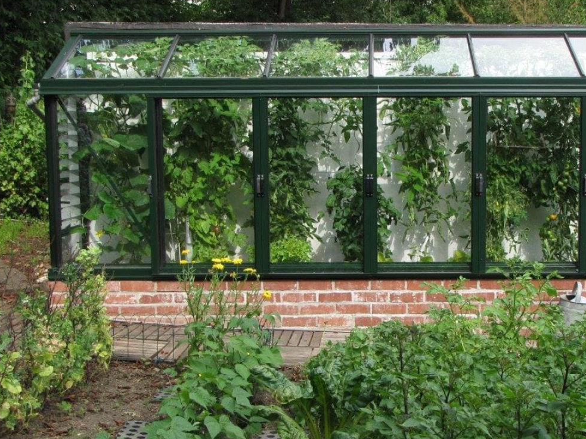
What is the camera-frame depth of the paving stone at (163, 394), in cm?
424.2
